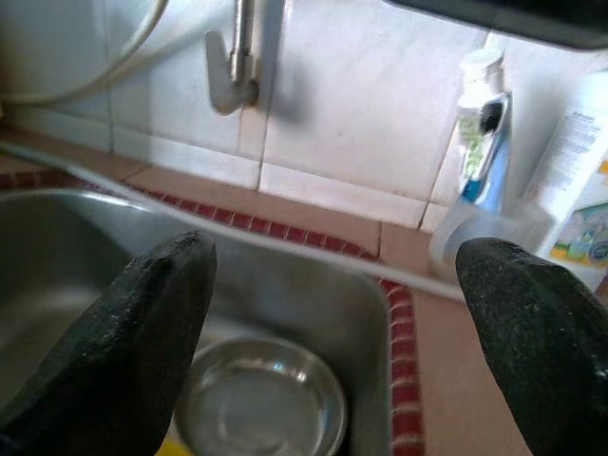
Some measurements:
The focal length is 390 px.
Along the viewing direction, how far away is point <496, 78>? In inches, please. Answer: Roughly 10.7 in from the viewpoint.
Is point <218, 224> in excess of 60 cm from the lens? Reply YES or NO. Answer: NO.
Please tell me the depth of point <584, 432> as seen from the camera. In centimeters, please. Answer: Around 5.9 cm.
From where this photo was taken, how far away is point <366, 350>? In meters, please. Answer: Roughly 0.332 m from the viewpoint.
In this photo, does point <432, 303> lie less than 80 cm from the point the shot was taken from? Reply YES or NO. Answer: YES.
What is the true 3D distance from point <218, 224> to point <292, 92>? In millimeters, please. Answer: Looks like 158 mm.
